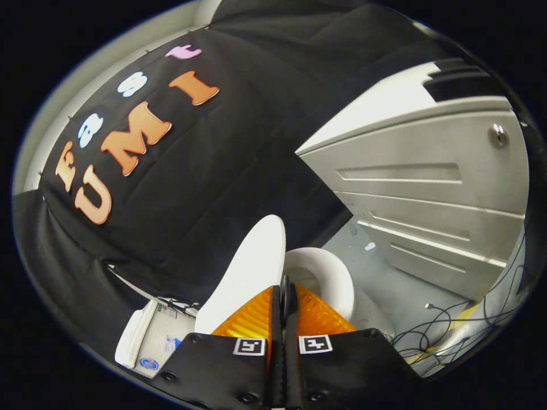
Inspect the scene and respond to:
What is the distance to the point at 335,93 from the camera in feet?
3.513

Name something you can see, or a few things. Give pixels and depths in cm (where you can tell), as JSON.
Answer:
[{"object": "black cloth wall", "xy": [232, 171], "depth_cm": 108.1}, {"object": "floor", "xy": [396, 285]}]

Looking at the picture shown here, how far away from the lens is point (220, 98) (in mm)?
939

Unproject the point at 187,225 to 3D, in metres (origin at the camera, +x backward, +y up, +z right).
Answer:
(-1.081, -0.150, -0.551)

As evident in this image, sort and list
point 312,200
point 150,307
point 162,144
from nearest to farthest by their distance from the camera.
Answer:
point 150,307 → point 162,144 → point 312,200

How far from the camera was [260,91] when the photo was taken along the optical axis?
0.998 m

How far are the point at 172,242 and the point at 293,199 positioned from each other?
2.947ft

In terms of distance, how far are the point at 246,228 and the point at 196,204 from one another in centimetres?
37.6

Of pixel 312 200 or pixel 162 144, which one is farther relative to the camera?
pixel 312 200

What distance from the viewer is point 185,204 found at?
104.2 cm

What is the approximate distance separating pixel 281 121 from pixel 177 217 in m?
0.969

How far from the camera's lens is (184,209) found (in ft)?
3.436

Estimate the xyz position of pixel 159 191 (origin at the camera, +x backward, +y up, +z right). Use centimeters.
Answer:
(-97.0, 10.0, -70.6)

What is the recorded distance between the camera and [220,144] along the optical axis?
101.7cm

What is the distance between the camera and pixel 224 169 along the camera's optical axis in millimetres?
1063

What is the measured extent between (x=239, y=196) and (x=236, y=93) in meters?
0.789

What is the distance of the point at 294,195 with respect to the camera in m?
1.245

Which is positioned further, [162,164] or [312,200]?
[312,200]
